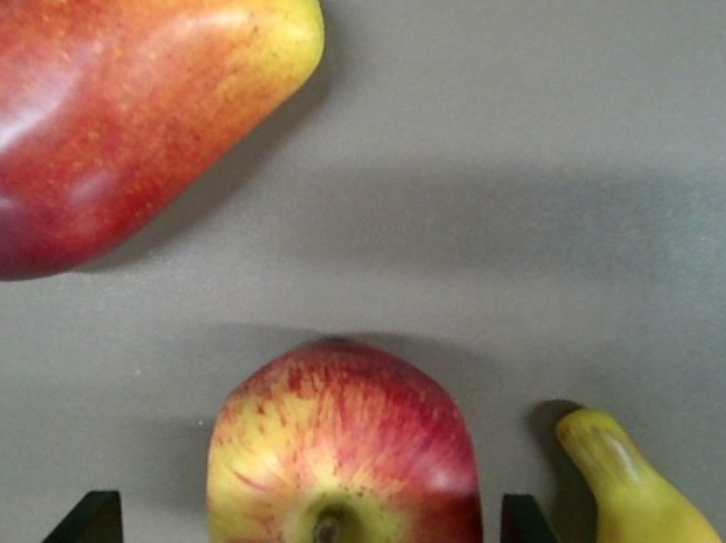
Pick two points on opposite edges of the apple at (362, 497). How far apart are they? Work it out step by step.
Actual span ≈ 6.0 cm
Opposite edges: (208, 497), (478, 497)
Span in the image = 478 - 208 = 270 px
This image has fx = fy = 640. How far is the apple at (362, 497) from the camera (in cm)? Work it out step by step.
Depth = focal length · actual span / span in the image = 640 · 6.0 / 270 = 14.2 cm
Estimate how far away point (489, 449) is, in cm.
20.3
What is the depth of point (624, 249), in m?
0.195
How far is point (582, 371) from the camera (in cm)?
20.0
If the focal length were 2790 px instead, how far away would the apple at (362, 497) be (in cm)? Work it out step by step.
Depth = focal length · actual span / span in the image = 2790 · 6.0 / 270 = 62.0 cm
